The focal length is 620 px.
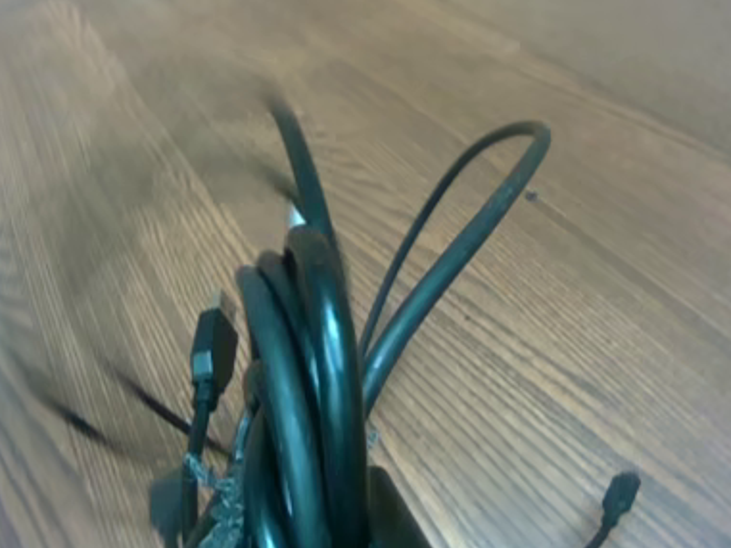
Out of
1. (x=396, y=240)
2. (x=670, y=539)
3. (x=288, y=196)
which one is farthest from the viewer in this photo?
(x=288, y=196)

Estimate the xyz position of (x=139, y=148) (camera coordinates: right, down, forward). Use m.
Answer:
(-0.210, -0.116, 0.564)

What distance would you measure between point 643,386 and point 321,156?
313 mm

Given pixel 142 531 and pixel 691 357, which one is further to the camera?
pixel 691 357

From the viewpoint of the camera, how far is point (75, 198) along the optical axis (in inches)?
20.31

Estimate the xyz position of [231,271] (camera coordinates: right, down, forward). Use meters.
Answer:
(-0.098, -0.002, 0.450)

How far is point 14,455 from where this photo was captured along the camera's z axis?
1.159 ft

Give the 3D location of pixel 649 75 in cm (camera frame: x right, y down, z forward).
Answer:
(25.0, -17.5, 56.0)

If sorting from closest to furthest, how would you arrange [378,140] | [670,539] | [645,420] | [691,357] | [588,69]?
[670,539]
[645,420]
[691,357]
[378,140]
[588,69]

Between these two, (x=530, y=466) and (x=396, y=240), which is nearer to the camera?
(x=530, y=466)

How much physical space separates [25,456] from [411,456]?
0.734ft

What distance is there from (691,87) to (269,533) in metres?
0.568

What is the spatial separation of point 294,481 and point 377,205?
1.399 ft

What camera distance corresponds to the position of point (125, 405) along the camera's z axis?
0.375 meters

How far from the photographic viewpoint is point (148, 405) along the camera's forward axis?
37.5cm

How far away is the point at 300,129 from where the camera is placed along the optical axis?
1.873 ft

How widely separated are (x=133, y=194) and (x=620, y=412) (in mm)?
403

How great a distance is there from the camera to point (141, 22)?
0.752 meters

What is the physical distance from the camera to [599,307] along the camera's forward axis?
0.418m

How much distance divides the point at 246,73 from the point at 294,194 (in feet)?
0.701

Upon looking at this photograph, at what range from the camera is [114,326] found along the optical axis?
0.418m

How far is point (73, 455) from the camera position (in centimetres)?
35.3

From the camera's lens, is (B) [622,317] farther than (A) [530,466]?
Yes
